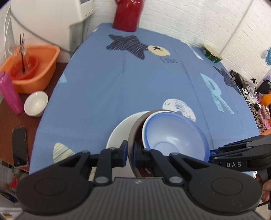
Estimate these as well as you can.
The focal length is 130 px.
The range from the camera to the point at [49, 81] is 44.6 centimeters.
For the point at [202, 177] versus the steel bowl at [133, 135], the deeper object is the steel bowl at [133, 135].
